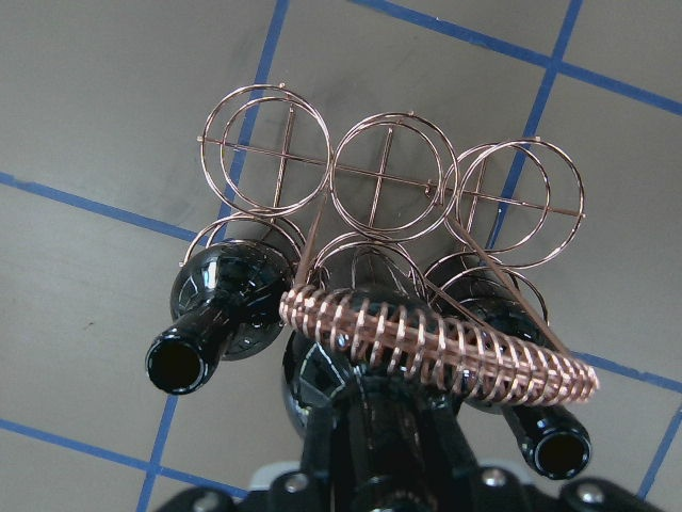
Find the distance between the surface at (507,365) and the camera.
=> Approximately 0.136 meters
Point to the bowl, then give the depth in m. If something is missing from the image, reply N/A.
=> N/A
How far away does the surface at (326,460) sit from the point where this was shot?
=> Approximately 0.123 meters
At which pixel can you see the held bottle, and how far away, in m? If something is missing from the image, reply N/A.
=> (352,395), 0.149 meters
Give the depth of the coiled handle at (437,341) relative to the camera. If something is missing from the image, reply N/A.
=> Approximately 0.136 meters
